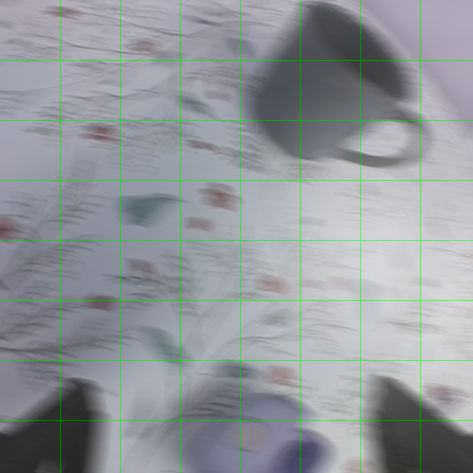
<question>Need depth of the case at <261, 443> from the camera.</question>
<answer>12.8 centimeters.</answer>
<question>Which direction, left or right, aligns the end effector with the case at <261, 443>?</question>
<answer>Right.</answer>
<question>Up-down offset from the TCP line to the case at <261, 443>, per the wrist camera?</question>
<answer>5.2 centimeters down.</answer>
